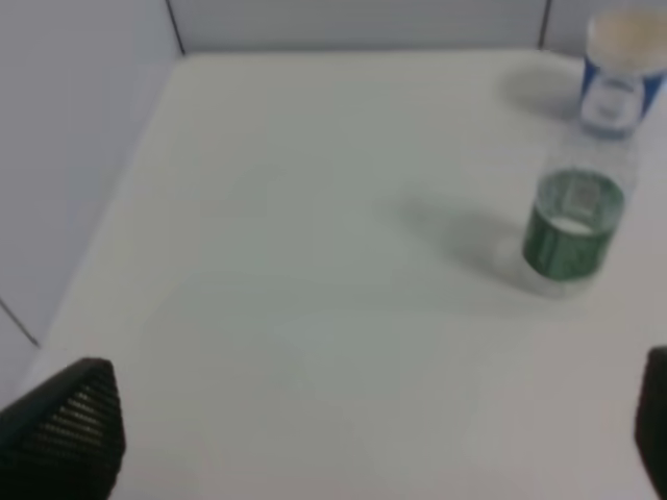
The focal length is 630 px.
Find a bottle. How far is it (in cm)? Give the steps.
Location: (587, 182)
Edge pixels: (537, 194), (616, 227)
Apparent size = √((616 - 537)² + (227 - 194)²) = 86 px
True size ≈ 5.3 cm
Depth = focal length × true size / apparent size = 630 × 5.3 / 86 = 38.8 cm
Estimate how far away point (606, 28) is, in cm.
55.9
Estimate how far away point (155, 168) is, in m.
0.614
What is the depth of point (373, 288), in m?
0.486
